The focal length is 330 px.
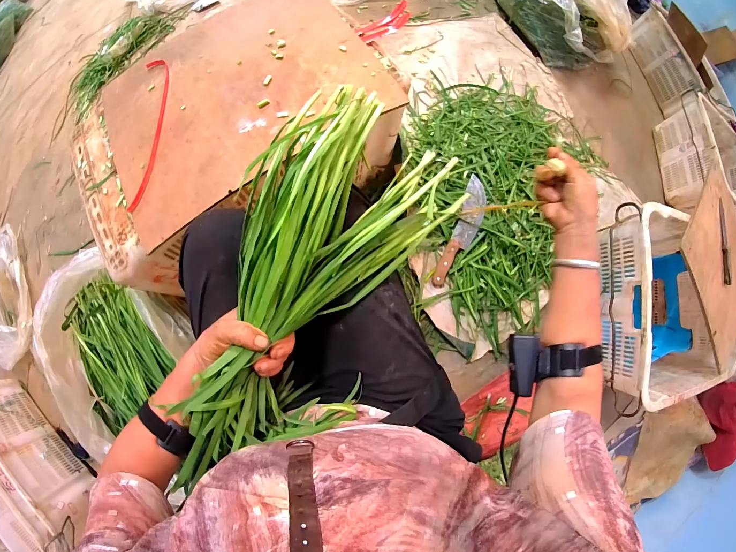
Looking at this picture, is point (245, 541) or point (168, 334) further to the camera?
point (168, 334)

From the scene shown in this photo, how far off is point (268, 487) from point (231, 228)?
293mm

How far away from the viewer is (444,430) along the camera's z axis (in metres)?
0.382

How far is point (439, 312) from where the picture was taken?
2.635 feet

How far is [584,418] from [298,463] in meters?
0.252

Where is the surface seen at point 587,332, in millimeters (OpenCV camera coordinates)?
(240, 59, 297)

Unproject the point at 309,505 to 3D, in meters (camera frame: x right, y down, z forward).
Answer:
(-0.042, 0.154, 0.179)

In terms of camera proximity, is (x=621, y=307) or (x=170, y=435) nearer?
(x=170, y=435)

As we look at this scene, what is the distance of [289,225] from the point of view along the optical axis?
0.981 feet

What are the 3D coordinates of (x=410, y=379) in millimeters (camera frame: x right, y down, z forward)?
(51, 125, 382)

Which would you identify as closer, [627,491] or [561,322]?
[561,322]

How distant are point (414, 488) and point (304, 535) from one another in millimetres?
84

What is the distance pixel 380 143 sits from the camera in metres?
0.648

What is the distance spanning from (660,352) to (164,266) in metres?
1.281

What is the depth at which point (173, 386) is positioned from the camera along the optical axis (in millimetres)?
305

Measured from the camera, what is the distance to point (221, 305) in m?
0.368

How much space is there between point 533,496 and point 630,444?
119.9 centimetres

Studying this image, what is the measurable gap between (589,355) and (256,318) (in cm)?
35.6

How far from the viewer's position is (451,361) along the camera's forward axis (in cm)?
81.3

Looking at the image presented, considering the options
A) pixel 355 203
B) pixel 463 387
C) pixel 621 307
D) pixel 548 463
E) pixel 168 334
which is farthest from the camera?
pixel 463 387

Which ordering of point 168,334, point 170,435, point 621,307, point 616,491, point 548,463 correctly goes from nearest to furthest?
point 616,491, point 548,463, point 170,435, point 168,334, point 621,307

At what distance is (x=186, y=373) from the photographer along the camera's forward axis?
0.311 metres

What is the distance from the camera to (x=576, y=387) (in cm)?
27.1
